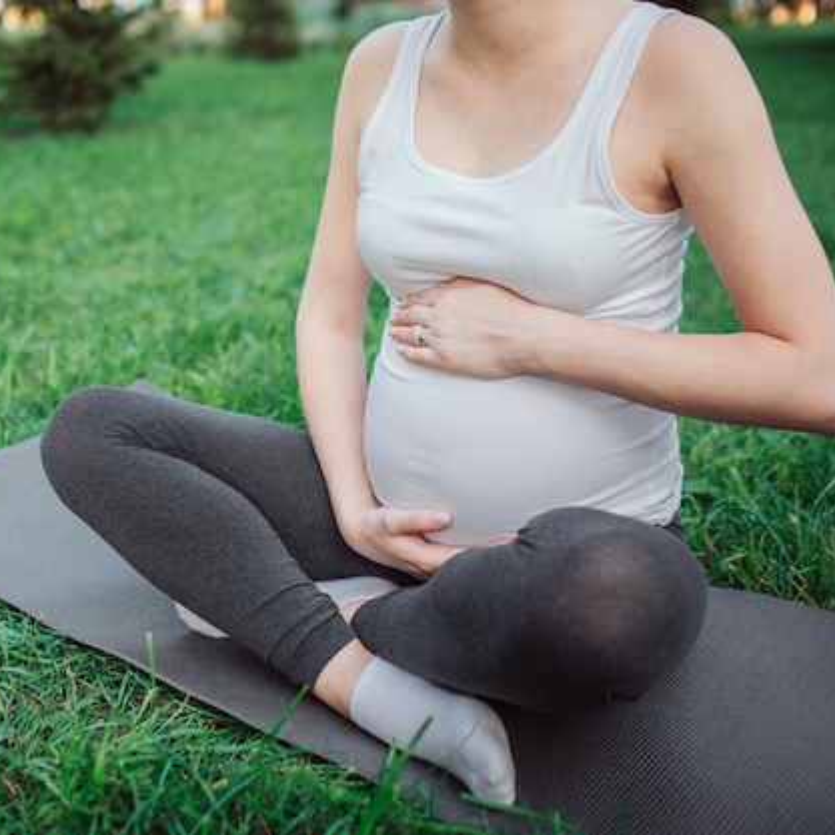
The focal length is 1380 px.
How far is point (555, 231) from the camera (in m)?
1.14
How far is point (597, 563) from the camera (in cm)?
103.3
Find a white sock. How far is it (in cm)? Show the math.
Pixel: (327, 587)
Edges: (185, 623), (393, 583)
Apparent span = √((393 − 185)² + (623 − 583)²) = 212 px
Real span ≈ 20.0 cm
Distance = focal length × real span ÷ apparent span = 1380 × 20.0 ÷ 212 = 130.2 cm
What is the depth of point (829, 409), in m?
1.11
